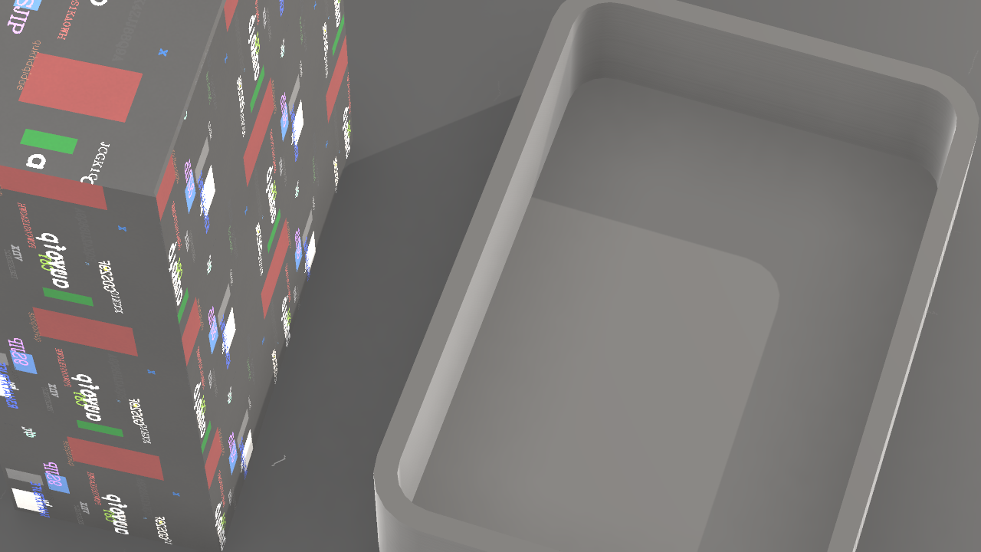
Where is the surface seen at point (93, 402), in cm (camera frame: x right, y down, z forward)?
(-11.4, 3.7, 82.4)

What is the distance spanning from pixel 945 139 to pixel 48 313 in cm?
31.9

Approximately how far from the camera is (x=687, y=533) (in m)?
0.895

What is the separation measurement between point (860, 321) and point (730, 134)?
0.083 metres

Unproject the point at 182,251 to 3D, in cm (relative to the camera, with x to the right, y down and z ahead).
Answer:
(-8.2, -0.7, 75.7)

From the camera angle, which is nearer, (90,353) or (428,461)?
(90,353)

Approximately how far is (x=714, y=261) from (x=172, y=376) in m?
0.223

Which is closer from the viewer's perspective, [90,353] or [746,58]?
[90,353]

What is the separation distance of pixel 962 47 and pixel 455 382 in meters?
0.224

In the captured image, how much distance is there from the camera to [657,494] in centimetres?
90.2

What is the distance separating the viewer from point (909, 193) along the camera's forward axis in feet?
3.153

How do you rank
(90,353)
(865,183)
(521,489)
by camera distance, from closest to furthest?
(90,353)
(521,489)
(865,183)

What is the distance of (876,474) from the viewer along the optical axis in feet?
2.865

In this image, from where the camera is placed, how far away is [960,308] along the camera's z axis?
0.941 m

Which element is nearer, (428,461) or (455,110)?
(428,461)

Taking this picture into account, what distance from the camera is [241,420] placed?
0.883 metres

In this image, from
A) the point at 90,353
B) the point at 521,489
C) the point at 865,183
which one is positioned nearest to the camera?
the point at 90,353

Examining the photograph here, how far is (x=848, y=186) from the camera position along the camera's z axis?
0.962 m

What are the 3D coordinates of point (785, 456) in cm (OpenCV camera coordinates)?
(9.4, 5.7, 91.0)

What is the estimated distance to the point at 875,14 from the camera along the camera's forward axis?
1.003 m

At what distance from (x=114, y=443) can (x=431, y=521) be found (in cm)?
9.6

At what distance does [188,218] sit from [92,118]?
4.3 centimetres

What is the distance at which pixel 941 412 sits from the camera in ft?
3.023
